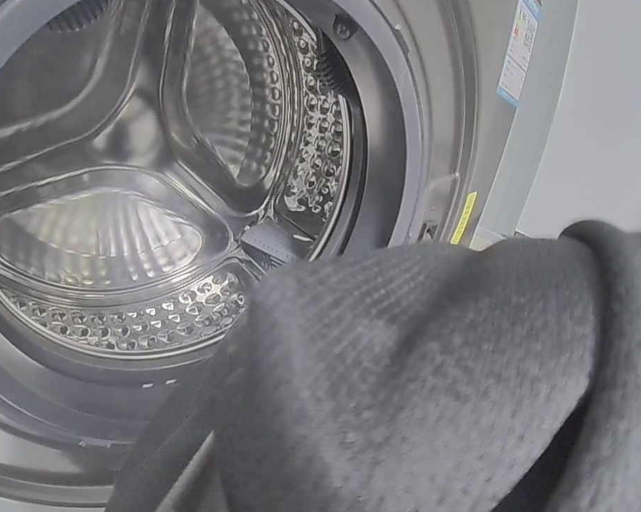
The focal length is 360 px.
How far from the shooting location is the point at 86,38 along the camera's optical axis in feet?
0.976

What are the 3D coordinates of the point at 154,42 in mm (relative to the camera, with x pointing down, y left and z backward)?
(-244, 189, -344)

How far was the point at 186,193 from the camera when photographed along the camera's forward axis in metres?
0.476

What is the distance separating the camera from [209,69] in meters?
0.407

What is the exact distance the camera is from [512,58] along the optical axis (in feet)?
0.950

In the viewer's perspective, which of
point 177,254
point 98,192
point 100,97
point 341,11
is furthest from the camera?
point 177,254

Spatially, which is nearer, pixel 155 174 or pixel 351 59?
pixel 351 59

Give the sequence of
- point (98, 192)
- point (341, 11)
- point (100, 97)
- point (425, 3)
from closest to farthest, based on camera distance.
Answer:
point (341, 11) < point (425, 3) < point (100, 97) < point (98, 192)

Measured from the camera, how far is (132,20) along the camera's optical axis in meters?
0.317

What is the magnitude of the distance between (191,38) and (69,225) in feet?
0.936

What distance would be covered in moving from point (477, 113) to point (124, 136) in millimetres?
383

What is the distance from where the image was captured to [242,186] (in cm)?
52.9

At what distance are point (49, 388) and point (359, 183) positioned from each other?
10.96 inches

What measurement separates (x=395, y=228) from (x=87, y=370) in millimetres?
264

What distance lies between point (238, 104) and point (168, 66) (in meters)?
0.113

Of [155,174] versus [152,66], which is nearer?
[152,66]

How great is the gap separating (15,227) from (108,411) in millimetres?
298

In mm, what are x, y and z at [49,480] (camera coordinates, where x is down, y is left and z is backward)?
(166, 179, -192)

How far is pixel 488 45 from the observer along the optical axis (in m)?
0.257

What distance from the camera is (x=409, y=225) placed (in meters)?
0.302

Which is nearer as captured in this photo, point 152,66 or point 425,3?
point 425,3

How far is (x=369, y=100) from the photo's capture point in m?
0.244

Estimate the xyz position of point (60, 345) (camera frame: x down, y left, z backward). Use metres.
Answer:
(0.074, 0.190, -0.228)
